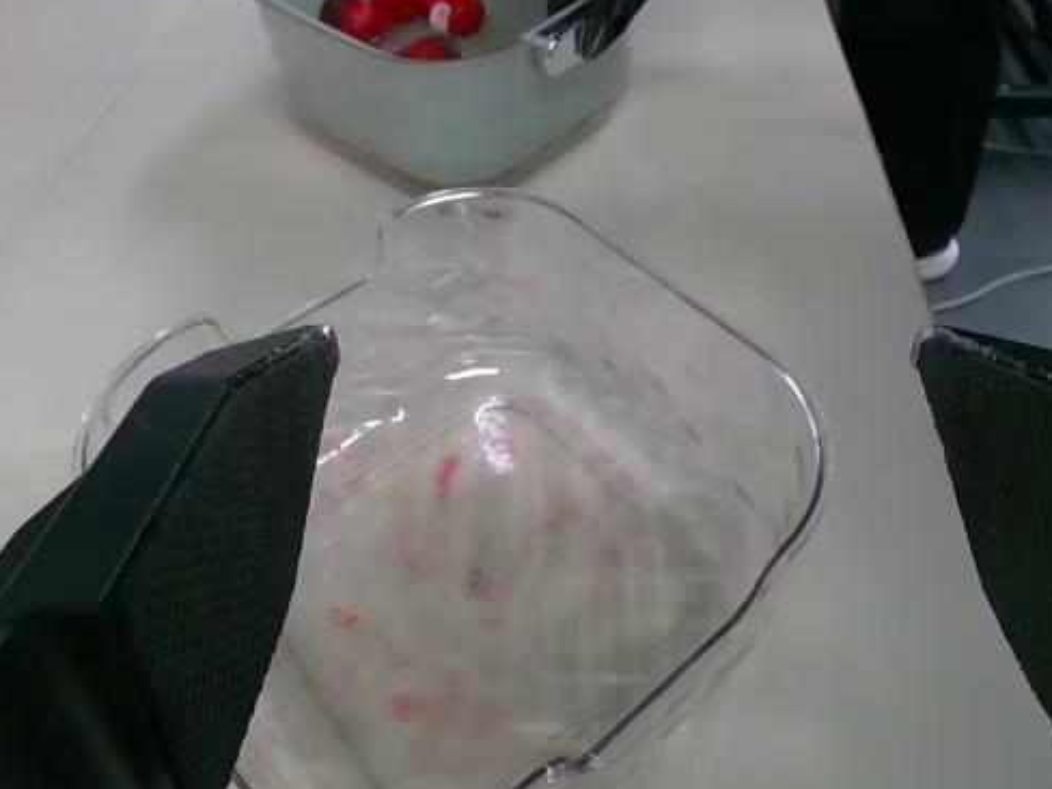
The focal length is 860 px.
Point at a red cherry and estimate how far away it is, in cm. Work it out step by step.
Pixel: (453, 5)
Edge pixels: (430, 8), (483, 8)
Size in pixels = 483 - 430 = 53 px
Physical size ≈ 2.7 cm
Depth = focal length · physical size / size in pixels = 860 · 2.7 / 53 = 43.8 cm
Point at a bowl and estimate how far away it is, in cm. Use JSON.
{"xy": [570, 486], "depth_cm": 27.9}
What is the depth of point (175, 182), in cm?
40.0
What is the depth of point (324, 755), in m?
0.22
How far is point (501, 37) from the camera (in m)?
0.46
